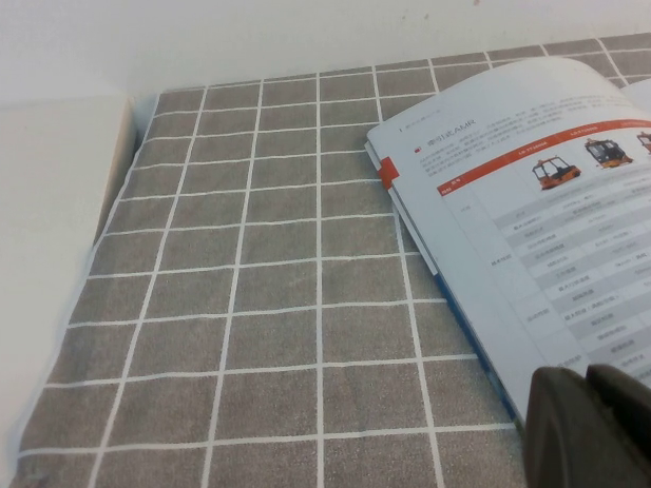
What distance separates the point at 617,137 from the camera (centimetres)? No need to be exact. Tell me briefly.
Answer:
Looking through the camera, the point at 617,137 is about 38 cm away.
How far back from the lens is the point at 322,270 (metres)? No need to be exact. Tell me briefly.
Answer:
In this image, the depth of the point at 322,270 is roughly 0.37 m.
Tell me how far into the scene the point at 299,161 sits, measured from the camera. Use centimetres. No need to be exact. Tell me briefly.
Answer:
The distance from the camera to the point at 299,161 is 47 cm.
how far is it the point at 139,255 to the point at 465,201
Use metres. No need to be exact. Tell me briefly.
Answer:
From the point at 139,255 to the point at 465,201 it is 0.20 m.
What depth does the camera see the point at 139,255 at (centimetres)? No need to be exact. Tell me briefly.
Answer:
Along the camera's viewing axis, the point at 139,255 is 40 cm out.
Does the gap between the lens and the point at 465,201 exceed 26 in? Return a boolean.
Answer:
false
